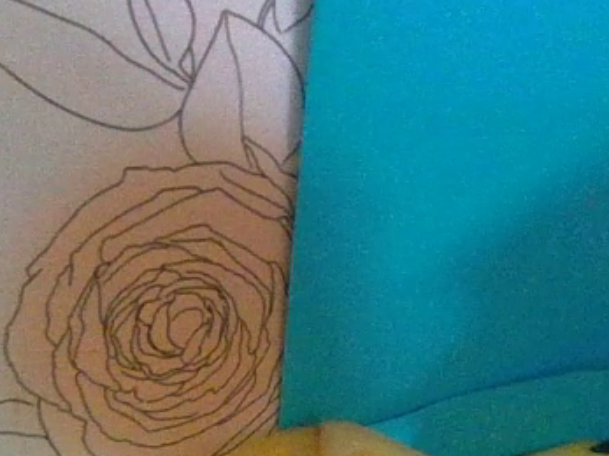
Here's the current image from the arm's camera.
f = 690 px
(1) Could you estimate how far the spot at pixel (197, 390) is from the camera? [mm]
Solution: 83
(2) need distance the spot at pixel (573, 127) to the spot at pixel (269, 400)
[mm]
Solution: 60
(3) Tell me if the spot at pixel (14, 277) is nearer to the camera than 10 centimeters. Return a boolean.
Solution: true
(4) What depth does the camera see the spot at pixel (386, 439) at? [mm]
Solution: 86
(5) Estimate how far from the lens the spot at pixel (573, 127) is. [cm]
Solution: 10.1
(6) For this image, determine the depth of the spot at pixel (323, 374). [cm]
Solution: 9.1
